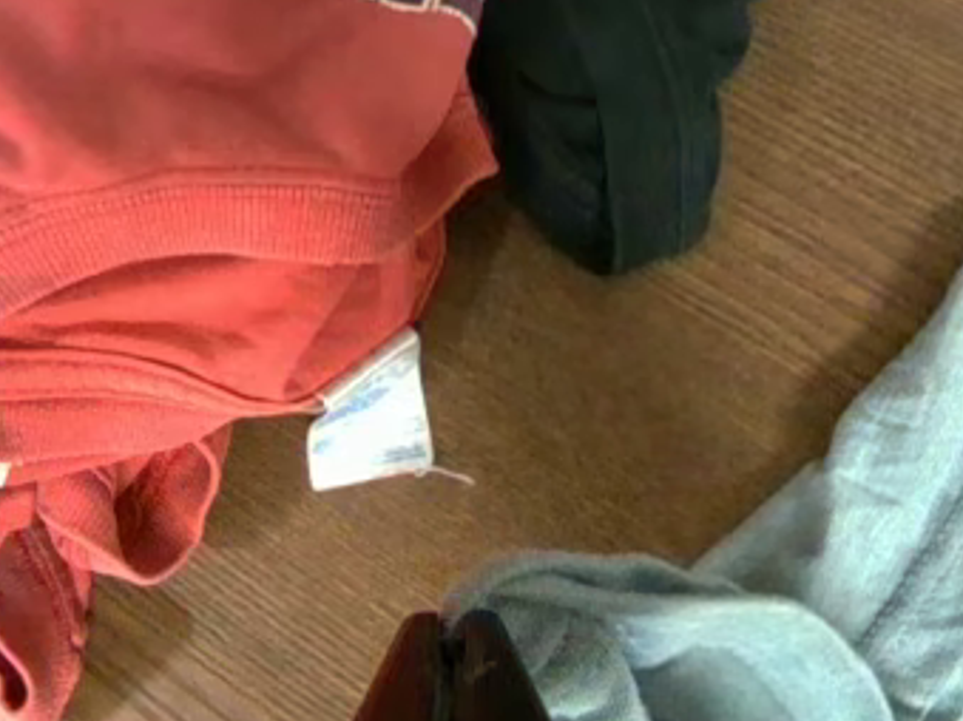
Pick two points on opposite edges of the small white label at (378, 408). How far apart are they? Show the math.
Real size ≈ 2.6 cm
Edge pixels: (322, 415), (421, 403)
Size in pixels = √((421 - 322)² + (415 - 403)²) = 100 px
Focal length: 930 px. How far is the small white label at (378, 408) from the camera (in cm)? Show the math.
Distance from the camera = focal length × real size / size in pixels = 930 × 2.6 / 100 = 24.2 cm
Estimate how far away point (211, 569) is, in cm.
24.1
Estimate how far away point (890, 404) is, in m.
0.215
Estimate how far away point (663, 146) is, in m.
0.220
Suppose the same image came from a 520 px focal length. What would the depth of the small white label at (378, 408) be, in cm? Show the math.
Distance from the camera = focal length × real size / size in pixels = 520 × 2.6 / 100 = 13.5 cm
